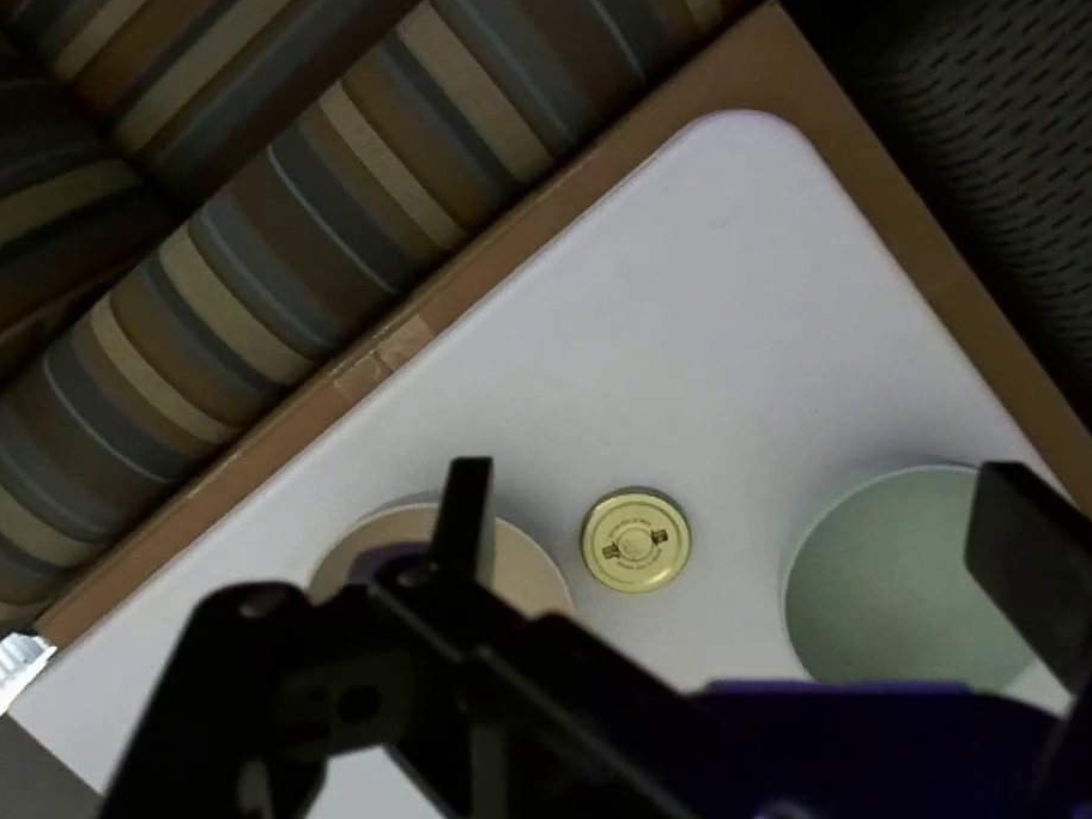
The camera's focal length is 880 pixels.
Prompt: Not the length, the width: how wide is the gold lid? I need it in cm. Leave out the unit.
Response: 7

